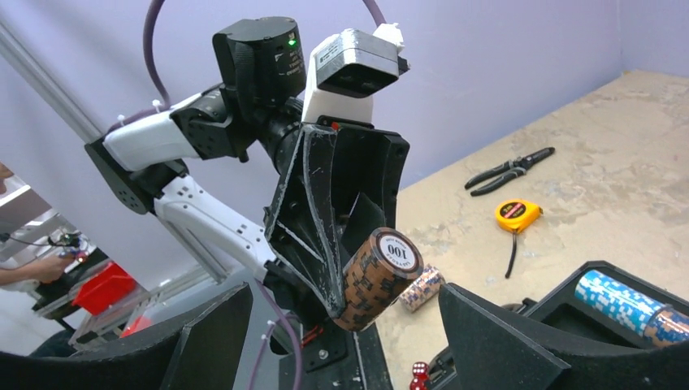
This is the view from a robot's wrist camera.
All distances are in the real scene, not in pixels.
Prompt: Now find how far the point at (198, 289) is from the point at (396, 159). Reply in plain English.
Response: Best guess: 31.1 inches.

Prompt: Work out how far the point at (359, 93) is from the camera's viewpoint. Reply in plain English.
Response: Looks like 9.5 inches.

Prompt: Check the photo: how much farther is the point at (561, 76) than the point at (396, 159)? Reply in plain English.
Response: Just about 19.6 inches.

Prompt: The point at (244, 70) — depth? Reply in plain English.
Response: Approximately 10.7 inches.

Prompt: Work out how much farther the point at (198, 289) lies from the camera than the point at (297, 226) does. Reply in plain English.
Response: About 24.8 inches further away.

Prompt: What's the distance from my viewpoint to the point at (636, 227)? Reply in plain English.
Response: That's 18.2 inches.

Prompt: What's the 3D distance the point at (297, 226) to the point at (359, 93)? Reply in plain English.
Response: About 4.0 inches.

